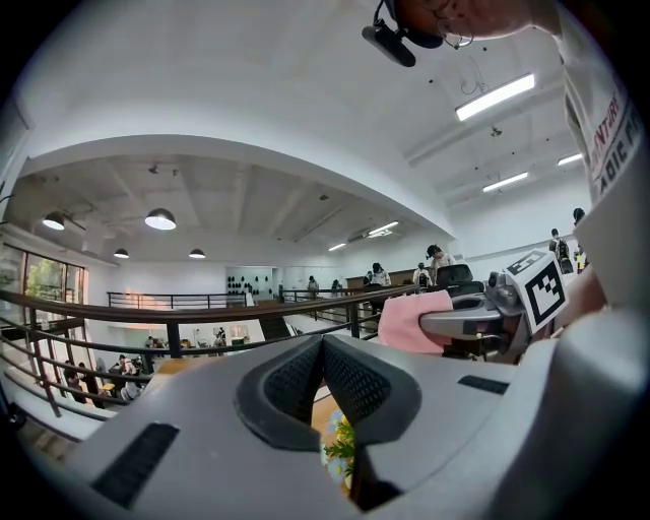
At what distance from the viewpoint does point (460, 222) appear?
3.820 metres

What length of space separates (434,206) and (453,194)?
4.846 ft

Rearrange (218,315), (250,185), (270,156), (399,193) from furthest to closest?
(250,185)
(399,193)
(270,156)
(218,315)

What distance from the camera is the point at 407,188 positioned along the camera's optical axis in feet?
7.819

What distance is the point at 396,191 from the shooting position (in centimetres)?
204.6

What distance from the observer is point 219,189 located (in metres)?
3.312

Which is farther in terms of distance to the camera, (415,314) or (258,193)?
(258,193)

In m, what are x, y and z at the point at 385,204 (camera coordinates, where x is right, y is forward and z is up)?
(0.893, 2.003, 0.789)

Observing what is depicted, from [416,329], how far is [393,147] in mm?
3604

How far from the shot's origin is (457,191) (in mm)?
3431

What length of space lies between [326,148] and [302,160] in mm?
457

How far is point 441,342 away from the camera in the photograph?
0.542ft

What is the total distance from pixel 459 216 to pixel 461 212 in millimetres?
149

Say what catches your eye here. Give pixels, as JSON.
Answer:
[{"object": "plant", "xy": [337, 450]}]

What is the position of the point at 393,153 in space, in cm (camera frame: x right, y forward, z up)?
(138.1, 246.0, 206.5)

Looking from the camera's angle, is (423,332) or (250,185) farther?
(250,185)

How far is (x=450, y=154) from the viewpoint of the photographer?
7.670ft

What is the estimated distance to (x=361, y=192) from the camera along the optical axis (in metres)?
1.707
